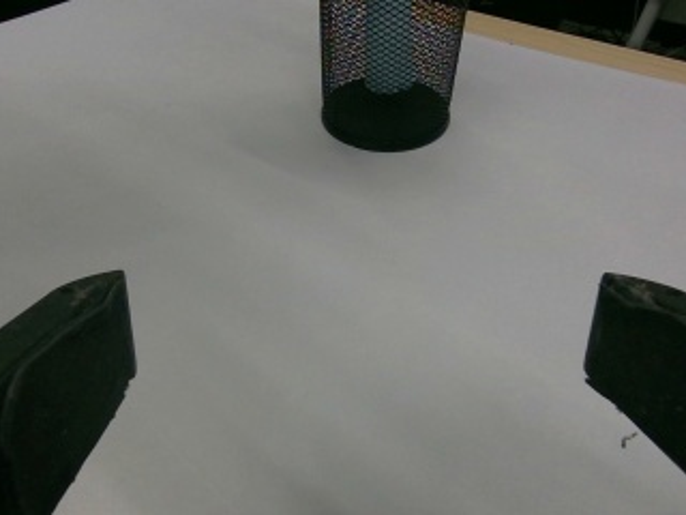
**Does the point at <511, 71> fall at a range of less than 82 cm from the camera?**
Yes

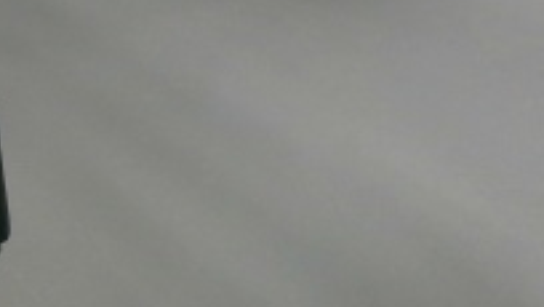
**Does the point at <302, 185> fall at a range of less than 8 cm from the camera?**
No

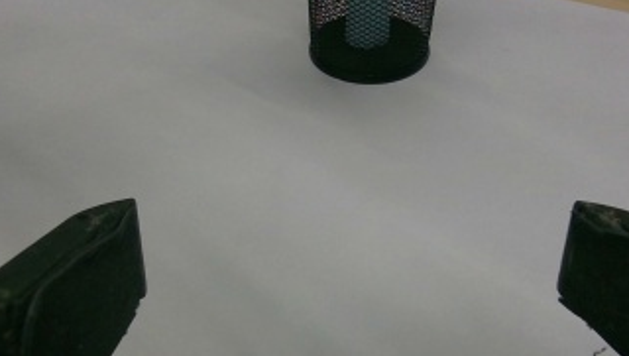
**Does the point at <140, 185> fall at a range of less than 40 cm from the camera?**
Yes

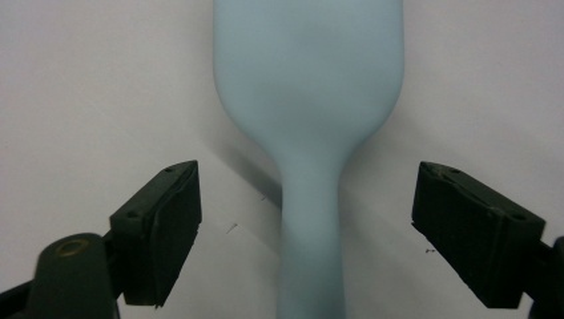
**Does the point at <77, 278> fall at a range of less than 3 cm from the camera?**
No

